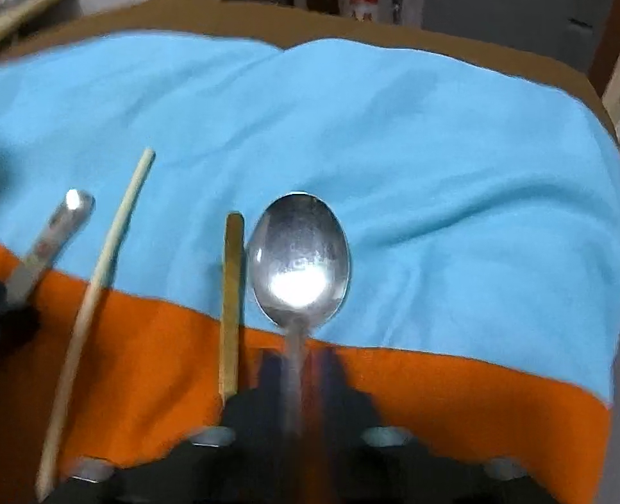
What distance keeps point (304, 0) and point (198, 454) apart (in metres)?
1.700

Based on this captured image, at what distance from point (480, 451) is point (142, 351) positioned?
0.114 meters

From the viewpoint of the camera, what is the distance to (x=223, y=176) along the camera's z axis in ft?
0.505

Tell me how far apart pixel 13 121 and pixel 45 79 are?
3.5 cm

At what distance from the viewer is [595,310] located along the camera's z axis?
0.127 metres

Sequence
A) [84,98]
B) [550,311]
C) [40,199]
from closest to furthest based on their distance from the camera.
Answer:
[550,311]
[40,199]
[84,98]

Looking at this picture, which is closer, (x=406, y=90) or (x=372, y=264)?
(x=372, y=264)

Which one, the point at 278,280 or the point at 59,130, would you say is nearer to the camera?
the point at 278,280

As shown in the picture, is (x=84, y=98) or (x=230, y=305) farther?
(x=84, y=98)

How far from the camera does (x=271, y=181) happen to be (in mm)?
151

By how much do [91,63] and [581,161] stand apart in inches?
10.62

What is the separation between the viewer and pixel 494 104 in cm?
15.9

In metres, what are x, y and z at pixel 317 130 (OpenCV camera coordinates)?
(0.003, -0.051, 0.161)

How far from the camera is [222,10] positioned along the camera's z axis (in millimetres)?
242

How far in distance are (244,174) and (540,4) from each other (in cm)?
90.5

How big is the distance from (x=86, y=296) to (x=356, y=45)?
16.7cm

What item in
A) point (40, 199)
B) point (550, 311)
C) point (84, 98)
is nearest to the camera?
point (550, 311)

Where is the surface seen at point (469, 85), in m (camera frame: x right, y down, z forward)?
(0.076, -0.078, 0.163)

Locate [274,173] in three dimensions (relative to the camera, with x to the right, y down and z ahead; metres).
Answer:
(-0.014, -0.031, 0.153)

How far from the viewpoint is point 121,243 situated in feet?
0.470

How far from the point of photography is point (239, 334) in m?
0.126

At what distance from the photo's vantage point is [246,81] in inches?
7.03

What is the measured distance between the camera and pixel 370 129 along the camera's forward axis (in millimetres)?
159
